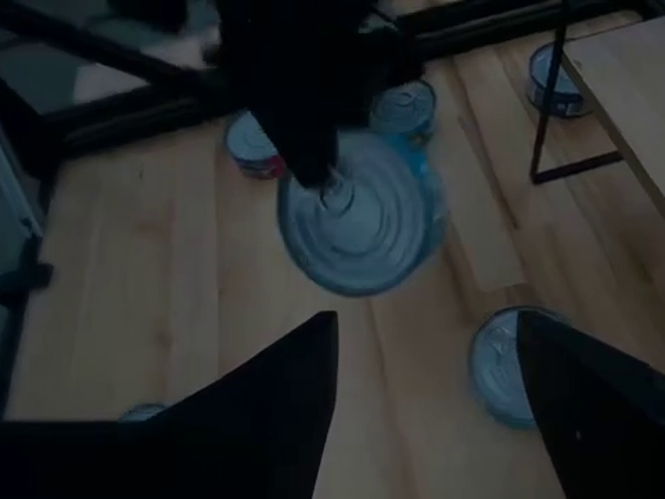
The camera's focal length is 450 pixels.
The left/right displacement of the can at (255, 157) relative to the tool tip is 144 mm to the left.
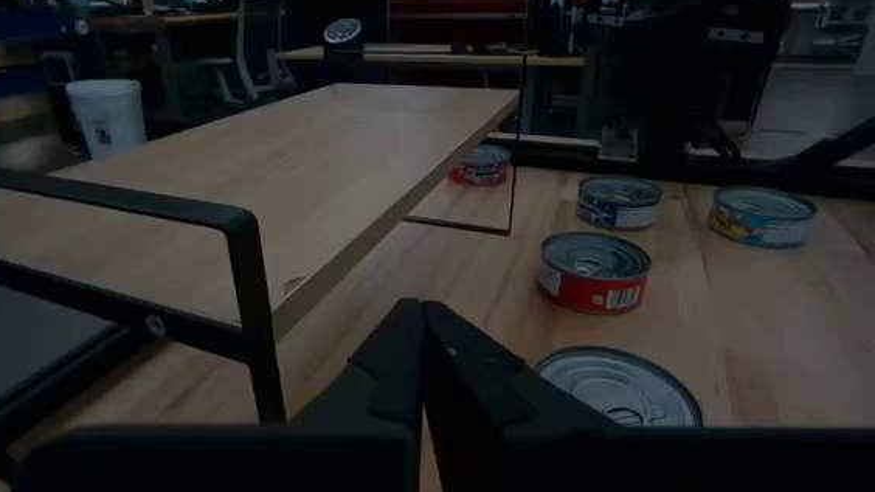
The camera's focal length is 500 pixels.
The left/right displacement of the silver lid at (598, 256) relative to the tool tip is 165 mm to the right.
